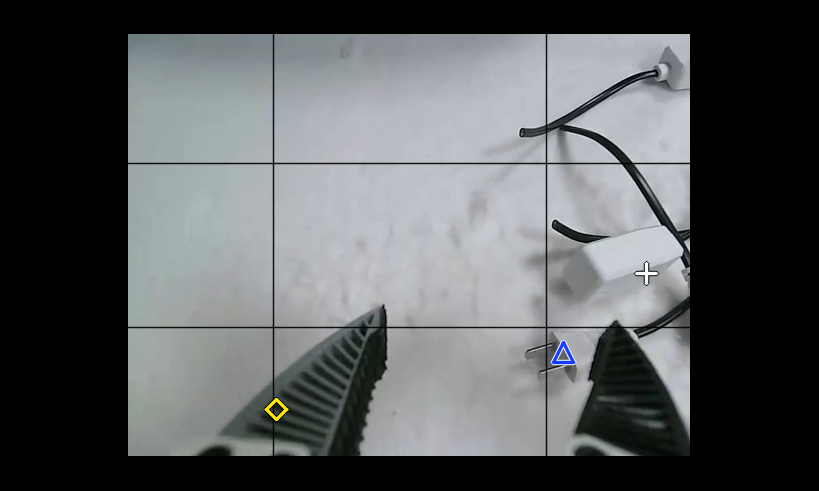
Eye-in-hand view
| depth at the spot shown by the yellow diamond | 8.4 cm |
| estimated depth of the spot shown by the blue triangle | 17.3 cm |
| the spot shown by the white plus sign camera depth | 17.3 cm |
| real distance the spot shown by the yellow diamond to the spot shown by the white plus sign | 16.1 cm |
